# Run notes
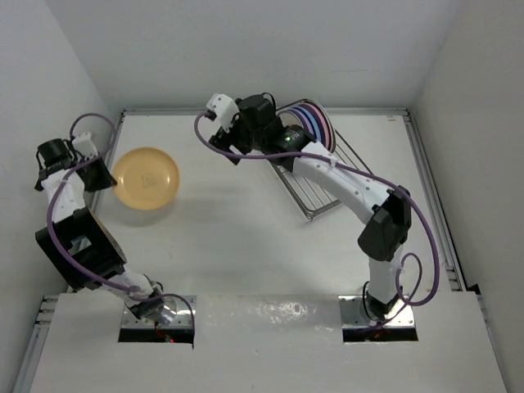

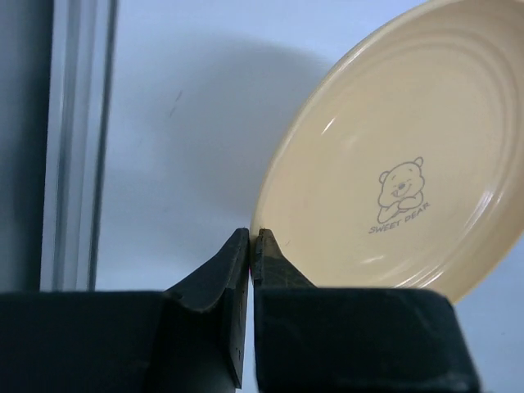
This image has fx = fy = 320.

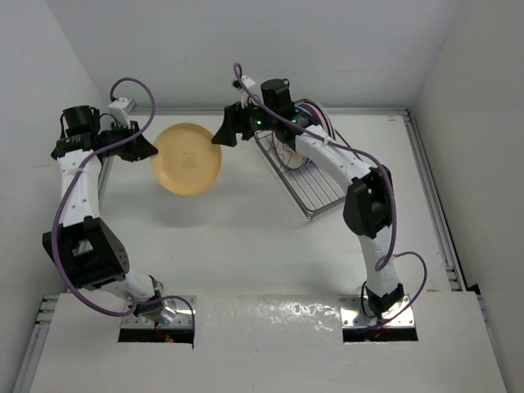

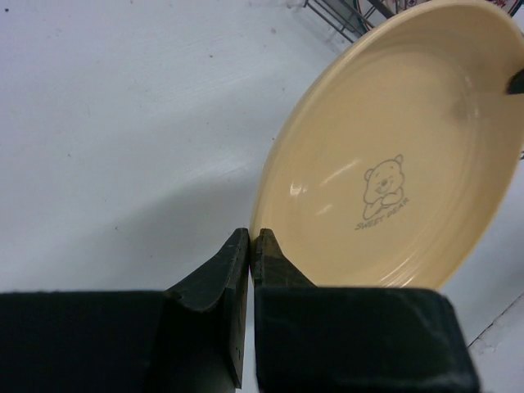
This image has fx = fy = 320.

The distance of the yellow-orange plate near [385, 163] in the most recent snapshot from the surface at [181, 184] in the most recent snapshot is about 9.9 in.
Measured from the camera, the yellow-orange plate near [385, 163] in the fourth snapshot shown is 7.0 in away.
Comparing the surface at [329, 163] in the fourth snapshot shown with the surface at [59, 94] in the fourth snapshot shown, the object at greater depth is the surface at [59, 94] in the fourth snapshot shown.
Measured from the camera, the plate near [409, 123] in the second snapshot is 6.5 in away.
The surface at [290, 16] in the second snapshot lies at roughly 9.9 in from the camera.
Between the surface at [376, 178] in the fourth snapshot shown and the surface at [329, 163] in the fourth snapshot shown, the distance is 1.5 in.
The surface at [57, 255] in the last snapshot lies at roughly 12.7 in from the camera.
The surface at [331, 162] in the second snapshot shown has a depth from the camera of 6.2 in.
